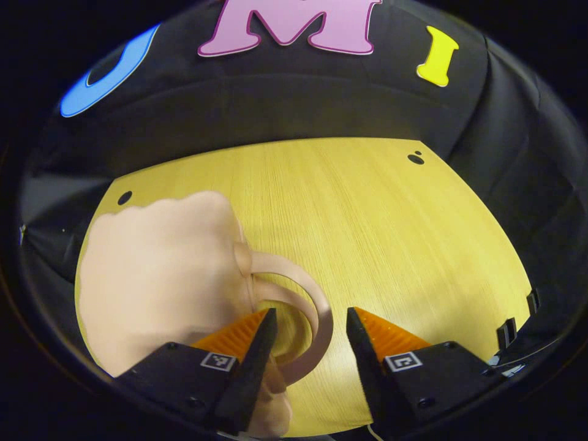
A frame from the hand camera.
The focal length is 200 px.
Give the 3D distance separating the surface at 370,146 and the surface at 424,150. 22.0 cm
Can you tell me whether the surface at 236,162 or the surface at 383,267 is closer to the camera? the surface at 383,267
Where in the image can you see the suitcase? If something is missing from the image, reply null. null
